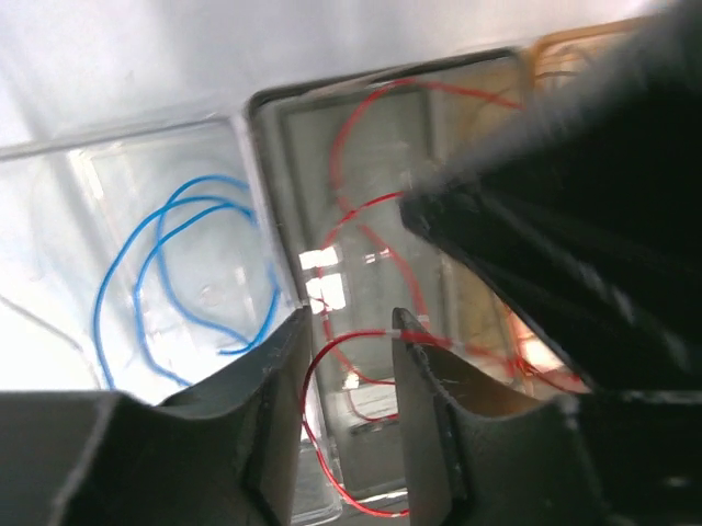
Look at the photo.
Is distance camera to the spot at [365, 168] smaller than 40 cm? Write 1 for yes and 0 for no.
1

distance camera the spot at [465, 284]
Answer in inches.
About 8.5 in.

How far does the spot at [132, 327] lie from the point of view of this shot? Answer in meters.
0.191 m or so.

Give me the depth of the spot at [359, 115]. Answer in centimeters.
About 17.8 cm.

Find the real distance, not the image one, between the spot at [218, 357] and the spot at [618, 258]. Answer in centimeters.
Looks like 18.0 cm.

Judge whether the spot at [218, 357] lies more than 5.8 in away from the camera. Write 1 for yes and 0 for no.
1

